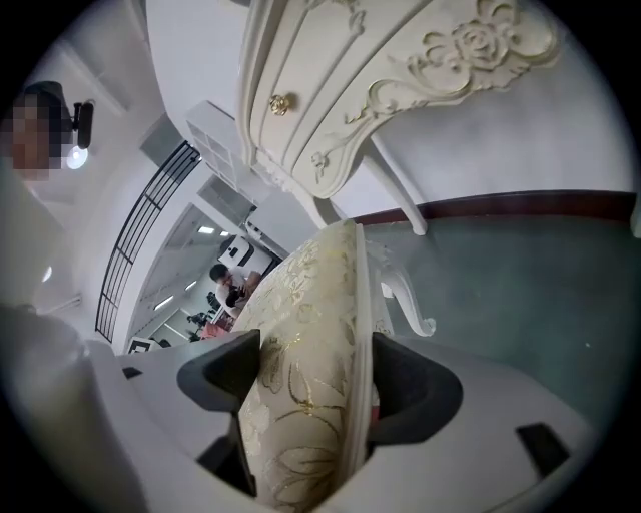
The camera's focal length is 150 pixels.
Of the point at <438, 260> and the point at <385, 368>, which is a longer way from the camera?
the point at <438, 260>

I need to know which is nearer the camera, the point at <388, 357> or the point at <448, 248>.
the point at <388, 357>

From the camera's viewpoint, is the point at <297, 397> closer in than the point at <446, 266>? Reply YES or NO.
YES

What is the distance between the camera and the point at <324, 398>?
7.0 cm

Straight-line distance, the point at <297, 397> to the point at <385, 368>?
5.7 cm

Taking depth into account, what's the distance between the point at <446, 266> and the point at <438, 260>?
4.5 cm

